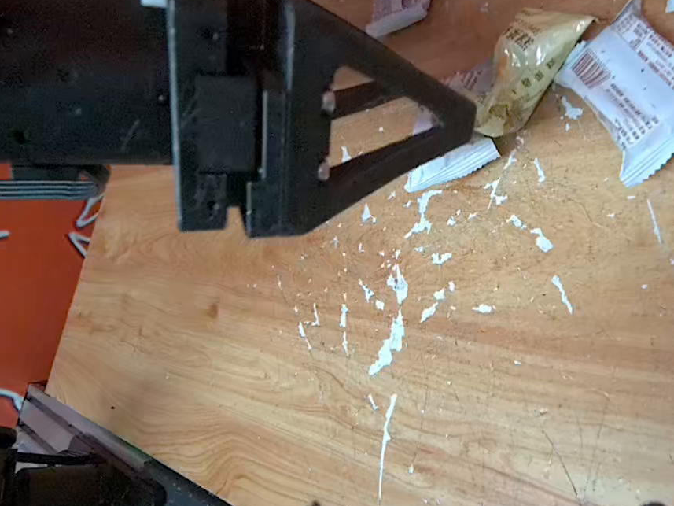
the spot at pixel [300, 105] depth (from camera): 189 millimetres
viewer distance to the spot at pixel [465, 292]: 270 millimetres
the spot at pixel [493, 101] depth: 272 millimetres
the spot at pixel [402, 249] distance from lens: 314 millimetres
